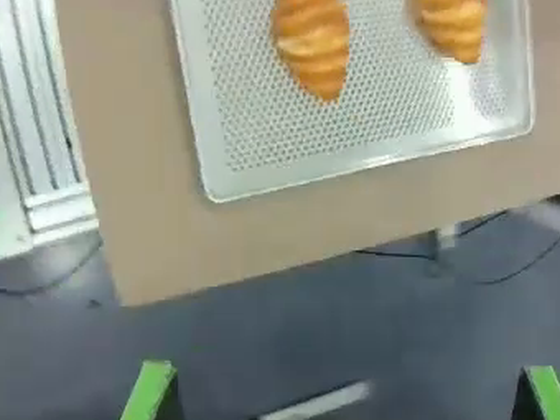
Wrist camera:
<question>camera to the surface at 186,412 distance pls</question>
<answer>approximately 5.7 feet</answer>
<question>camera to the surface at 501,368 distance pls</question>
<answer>approximately 6.7 feet</answer>
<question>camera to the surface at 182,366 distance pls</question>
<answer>approximately 5.6 feet</answer>
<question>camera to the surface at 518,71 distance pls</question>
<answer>approximately 2.2 feet</answer>
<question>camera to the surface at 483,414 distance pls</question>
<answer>approximately 6.8 feet</answer>
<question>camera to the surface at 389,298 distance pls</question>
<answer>approximately 5.9 feet</answer>
